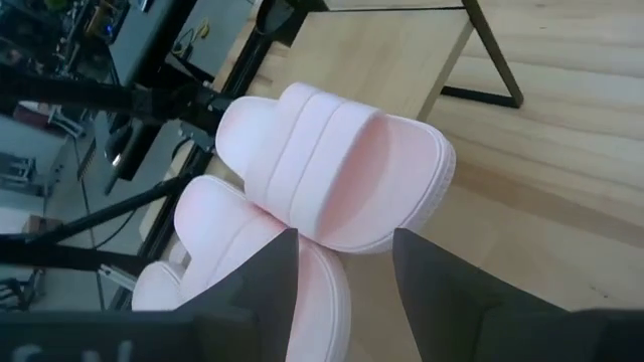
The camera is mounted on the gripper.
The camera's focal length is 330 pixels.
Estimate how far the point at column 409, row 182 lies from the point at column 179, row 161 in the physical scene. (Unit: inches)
They're about 29.3 in apart.
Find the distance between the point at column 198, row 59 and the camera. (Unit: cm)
Depth: 327.5 cm.
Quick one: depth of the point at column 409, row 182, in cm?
18.3 cm from the camera.
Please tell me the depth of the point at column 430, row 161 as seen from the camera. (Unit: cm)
Close to 17.7 cm.
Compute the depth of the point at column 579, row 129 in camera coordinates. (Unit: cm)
The point at column 579, row 129 sits about 28.8 cm away.
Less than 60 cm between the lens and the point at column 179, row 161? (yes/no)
no
